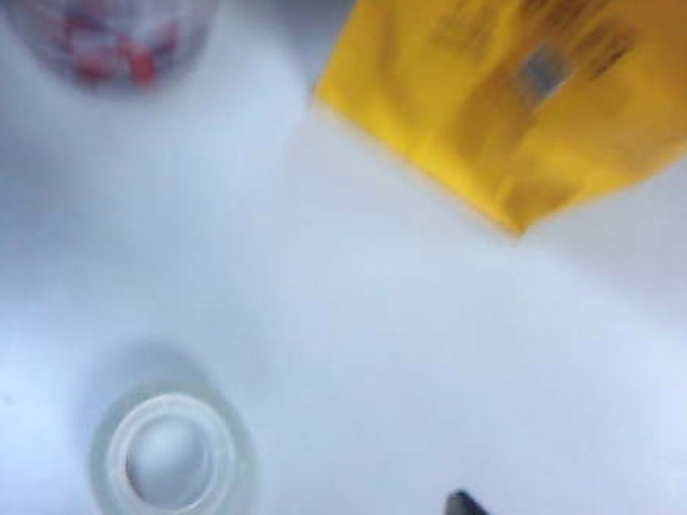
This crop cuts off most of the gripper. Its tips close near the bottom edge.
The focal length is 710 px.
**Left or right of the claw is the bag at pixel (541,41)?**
Right.

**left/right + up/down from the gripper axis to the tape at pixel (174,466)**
1.1 cm to the left; 9.4 cm down.

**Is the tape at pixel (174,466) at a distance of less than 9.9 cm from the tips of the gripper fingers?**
No.

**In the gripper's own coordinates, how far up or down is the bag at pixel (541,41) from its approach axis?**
2.7 cm up.

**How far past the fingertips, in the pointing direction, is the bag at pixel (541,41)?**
12.6 cm.

